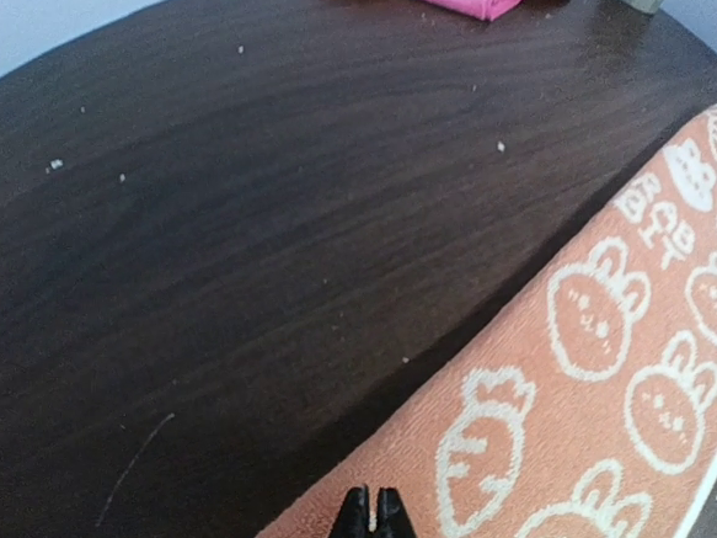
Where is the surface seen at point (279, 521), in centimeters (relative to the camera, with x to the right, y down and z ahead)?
(-2.6, 8.2, 11.6)

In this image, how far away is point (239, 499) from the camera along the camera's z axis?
0.12 metres

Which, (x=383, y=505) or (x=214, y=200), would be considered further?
(x=214, y=200)

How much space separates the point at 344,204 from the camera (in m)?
0.18

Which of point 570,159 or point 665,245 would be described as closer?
point 665,245

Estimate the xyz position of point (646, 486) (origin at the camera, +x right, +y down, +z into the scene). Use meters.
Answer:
(0.114, 0.084, 0.119)

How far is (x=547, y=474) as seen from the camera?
12.3 centimetres

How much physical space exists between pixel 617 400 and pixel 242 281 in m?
0.16

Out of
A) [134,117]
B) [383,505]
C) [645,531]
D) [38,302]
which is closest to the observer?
[383,505]

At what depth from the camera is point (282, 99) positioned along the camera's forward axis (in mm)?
219

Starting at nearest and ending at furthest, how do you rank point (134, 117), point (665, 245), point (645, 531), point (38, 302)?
point (645, 531) → point (38, 302) → point (665, 245) → point (134, 117)

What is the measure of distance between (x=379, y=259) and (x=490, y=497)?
0.10m

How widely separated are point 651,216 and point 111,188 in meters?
0.28

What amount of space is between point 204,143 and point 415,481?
0.18 metres

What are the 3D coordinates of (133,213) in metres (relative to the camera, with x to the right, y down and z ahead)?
(-0.107, -0.027, 0.176)

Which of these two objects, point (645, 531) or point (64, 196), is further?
point (64, 196)

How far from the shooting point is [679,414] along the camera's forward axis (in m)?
0.14

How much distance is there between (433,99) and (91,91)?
8.86 inches

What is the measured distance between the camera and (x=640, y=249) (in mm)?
173

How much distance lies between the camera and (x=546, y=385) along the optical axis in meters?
0.14

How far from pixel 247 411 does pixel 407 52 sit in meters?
0.24

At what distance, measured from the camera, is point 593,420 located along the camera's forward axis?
0.437ft

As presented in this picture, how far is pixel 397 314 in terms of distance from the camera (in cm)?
15.9
